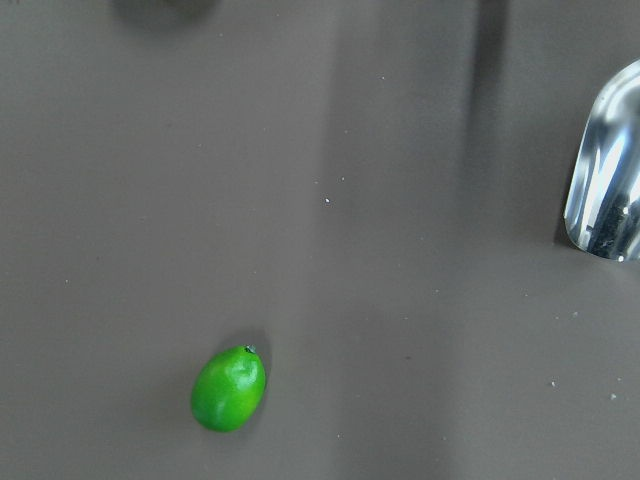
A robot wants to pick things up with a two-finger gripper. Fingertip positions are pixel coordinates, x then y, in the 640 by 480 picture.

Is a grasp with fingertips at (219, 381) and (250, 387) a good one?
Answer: No

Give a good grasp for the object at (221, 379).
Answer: [[194, 376], [277, 392]]

